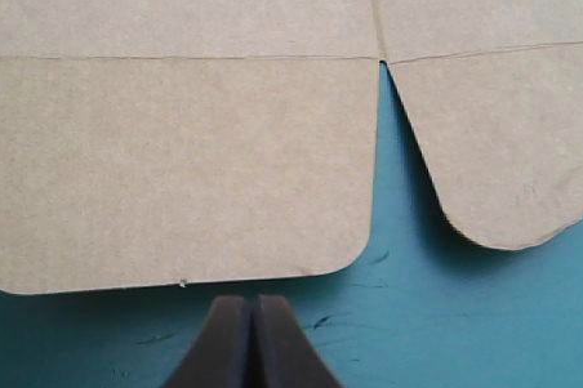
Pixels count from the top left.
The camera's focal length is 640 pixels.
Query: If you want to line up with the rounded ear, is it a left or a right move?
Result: Right.
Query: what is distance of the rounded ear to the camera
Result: 25.1 centimetres.
